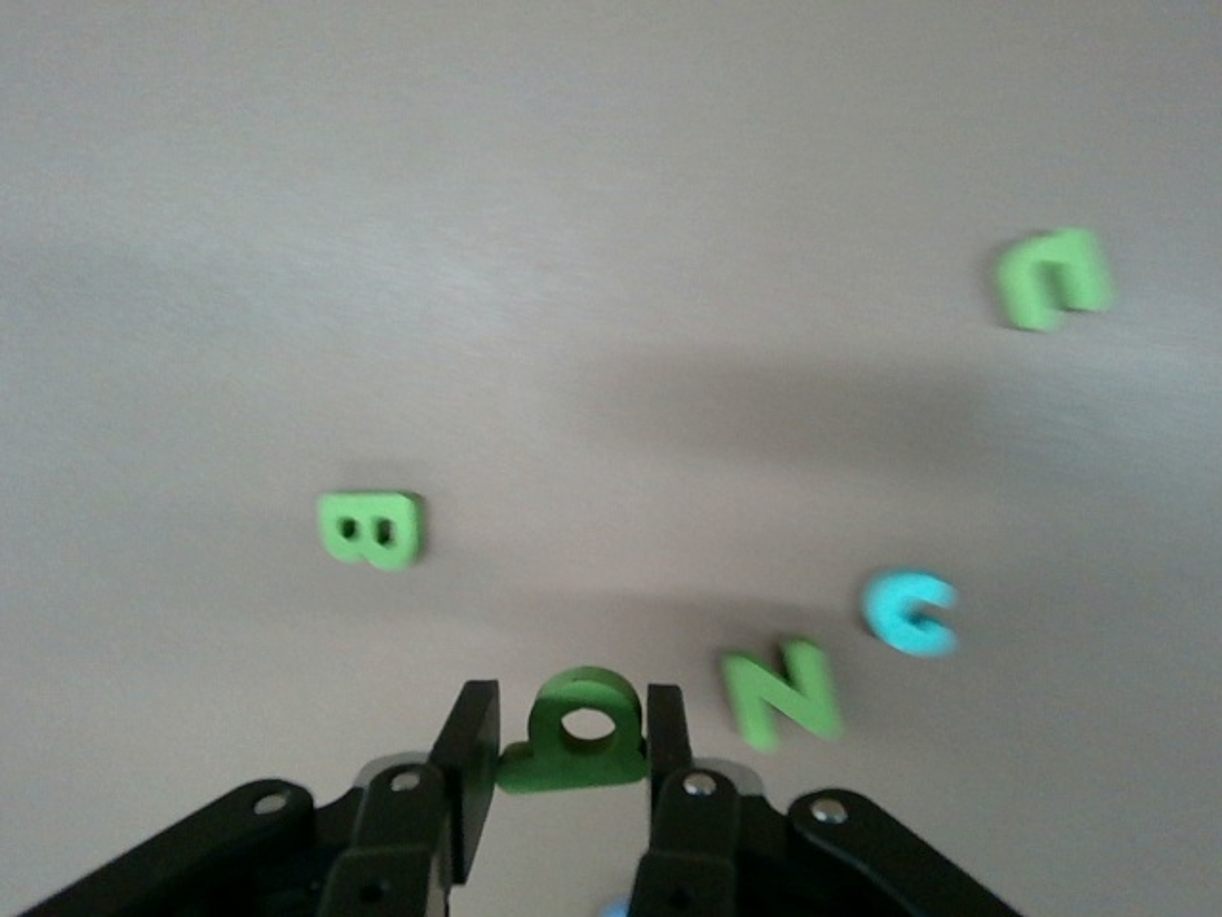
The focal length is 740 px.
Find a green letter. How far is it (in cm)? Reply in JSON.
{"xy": [757, 688], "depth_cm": 23.6}
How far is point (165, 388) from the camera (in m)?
0.246
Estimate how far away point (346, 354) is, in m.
0.238
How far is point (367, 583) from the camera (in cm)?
25.0
